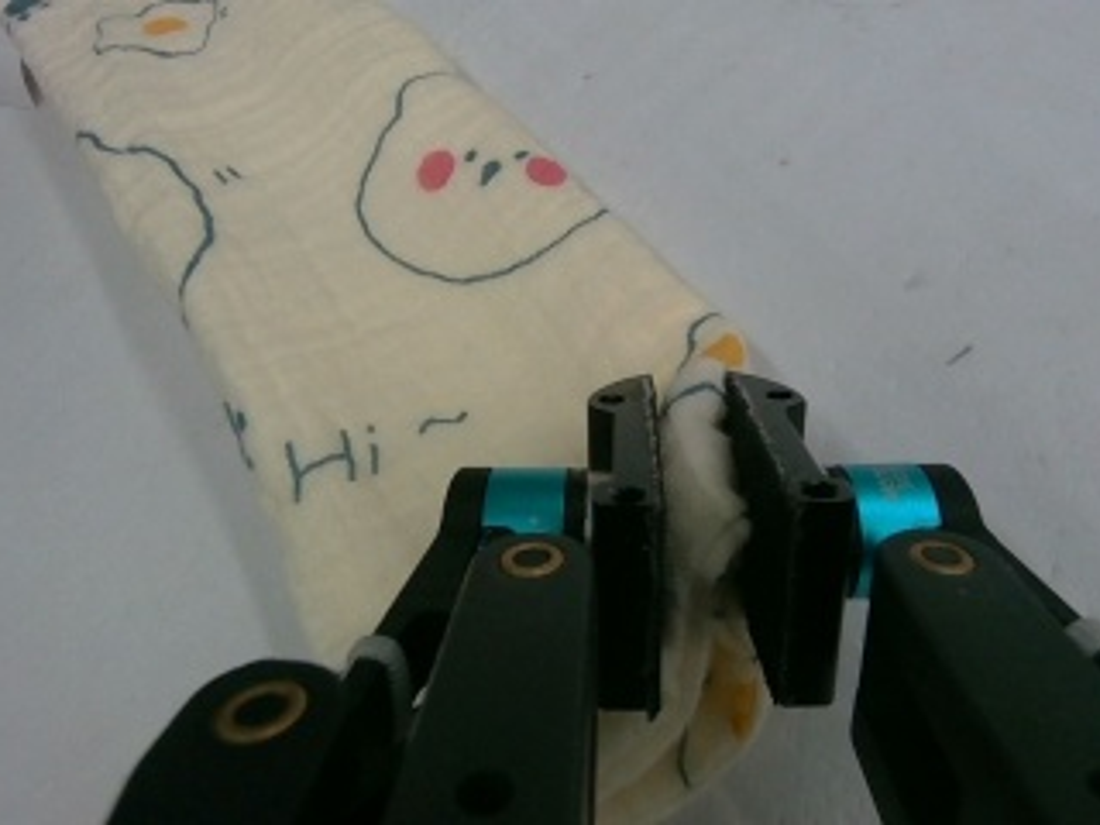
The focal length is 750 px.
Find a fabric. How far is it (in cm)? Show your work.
Location: (417, 293)
Endpoints: (243, 450), (647, 250)
Apparent size = √((647 - 243)² + (450 - 250)²) = 451 px
True size ≈ 7.5 cm
Distance = focal length × true size / apparent size = 750 × 7.5 / 451 = 12.5 cm
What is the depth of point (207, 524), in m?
0.136
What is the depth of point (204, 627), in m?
0.128
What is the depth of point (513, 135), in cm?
14.2
